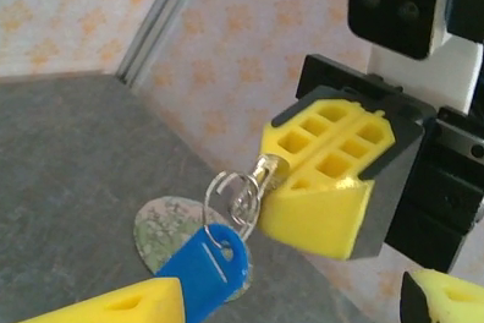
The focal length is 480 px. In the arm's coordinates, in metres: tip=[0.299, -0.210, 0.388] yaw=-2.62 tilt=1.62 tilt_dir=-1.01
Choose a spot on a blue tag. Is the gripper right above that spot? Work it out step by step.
Blue tag: at (204, 268)
Spot straight below the gripper: below the image
Gap right in the image ≈ -0.008 m
Gap up in the image ≈ 0.040 m
Image right, in the arm's axes = (cos(yaw), sin(yaw)) = (cos(-2.62), sin(-2.62)) = (-0.867, -0.498)
Image up, in the arm's axes = (-sin(yaw), cos(yaw)) = (0.498, -0.867)
Move = gap right × image right + gap up × image up = -0.008 × (-0.867, -0.498) + 0.040 × (0.498, -0.867) = (0.027, -0.031) m
Target = tip + move = (0.299, -0.210) + (0.027, -0.031) = (0.326, -0.241) m
Distance to move = √(0.027² + (-0.031)²) = 0.041 m
Lined up (within 0.02 m)? 0.041 ≥ 0.02, so no
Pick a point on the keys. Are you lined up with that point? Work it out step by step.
Keys: at (265, 173)
Spot straight below the gripper: below the image
Gap right in the image ≈ -0.002 m
Gap up in the image ≈ 0.074 m
Image right, in the arm's axes = (cos(yaw), sin(yaw)) = (cos(-2.62), sin(-2.62)) = (-0.867, -0.498)
Image up, in the arm's axes = (-sin(yaw), cos(yaw)) = (0.498, -0.867)
Move = gap right × image right + gap up × image up = -0.002 × (-0.867, -0.498) + 0.074 × (0.498, -0.867) = (0.039, -0.063) m
Target = tip + move = (0.299, -0.210) + (0.039, -0.063) = (0.338, -0.273) m
Distance to move = √(0.039² + (-0.063)²) = 0.074 m
Lined up (within 0.02 m)? 0.074 ≥ 0.02, so no
